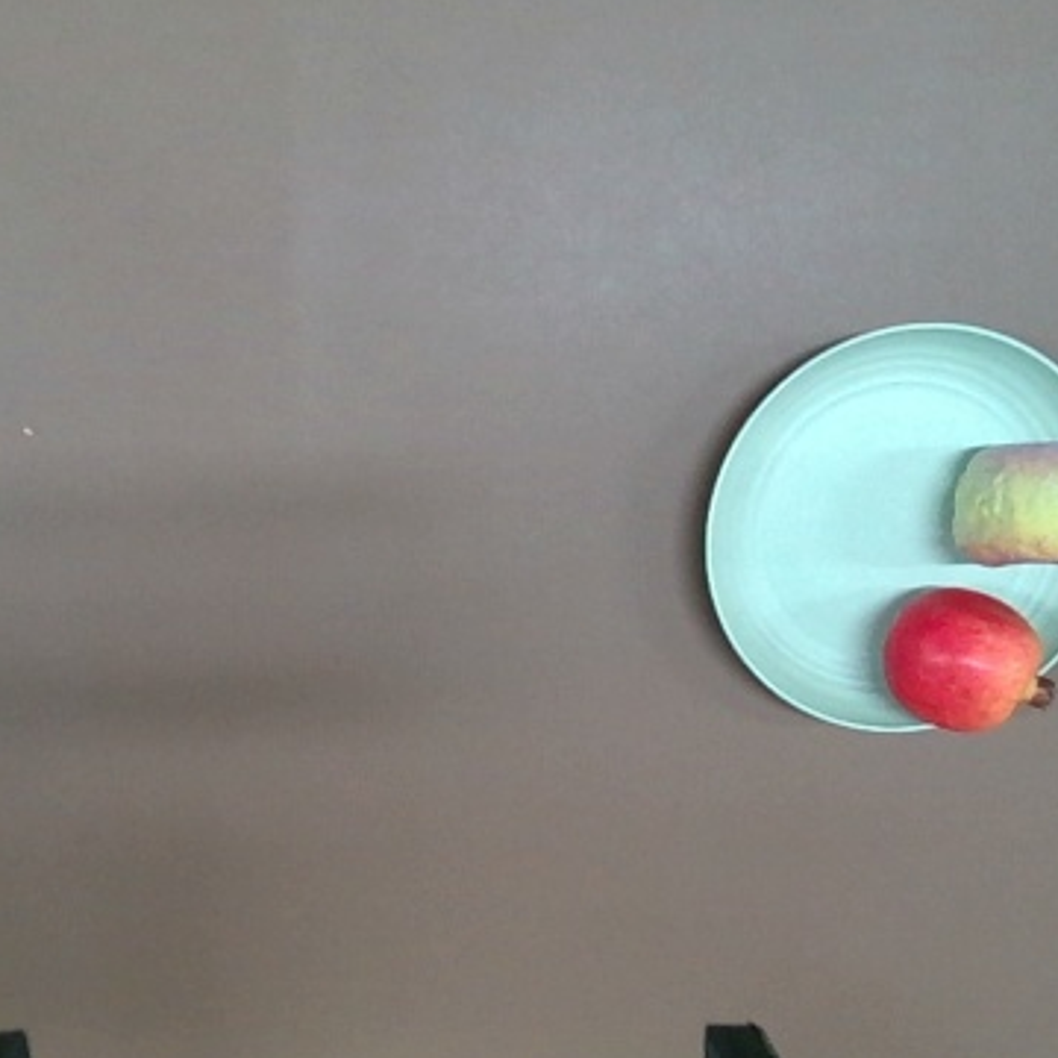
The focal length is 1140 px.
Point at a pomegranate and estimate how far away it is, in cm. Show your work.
Pixel: (962, 650)
Opposite edges: (968, 592), (968, 730)
Apparent size = 730 - 592 = 138 px
Actual size ~ 7.4 cm
Distance from the camera = focal length * actual size / apparent size = 1140 * 7.4 / 138 = 61.1 cm
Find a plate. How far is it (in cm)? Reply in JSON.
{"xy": [833, 495], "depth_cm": 63.2}
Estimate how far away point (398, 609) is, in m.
0.66
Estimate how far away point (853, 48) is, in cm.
57.4
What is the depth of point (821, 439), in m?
0.62
